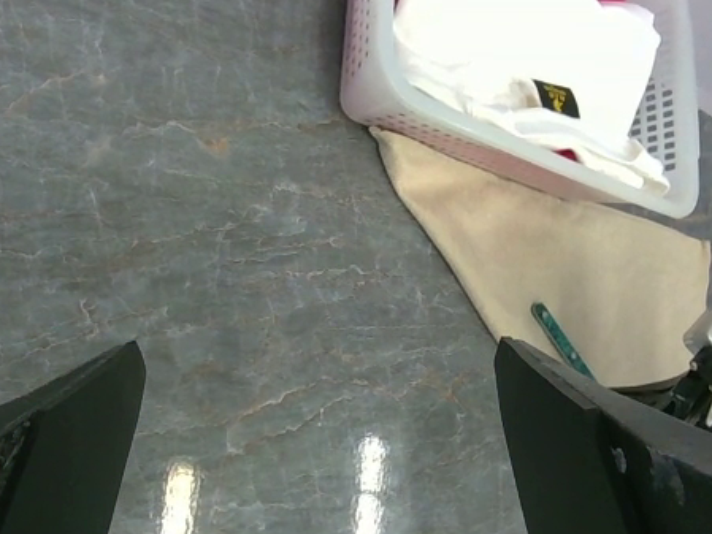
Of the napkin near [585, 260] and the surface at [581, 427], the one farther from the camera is the napkin near [585, 260].
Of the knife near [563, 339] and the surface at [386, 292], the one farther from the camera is the knife near [563, 339].
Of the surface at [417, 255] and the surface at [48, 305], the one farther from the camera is the surface at [417, 255].
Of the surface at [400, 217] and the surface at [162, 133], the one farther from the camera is the surface at [400, 217].
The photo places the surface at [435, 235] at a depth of 50.3 centimeters.
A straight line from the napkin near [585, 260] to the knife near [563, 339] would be 9.2 centimeters long.
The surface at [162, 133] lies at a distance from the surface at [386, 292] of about 19.6 centimeters.
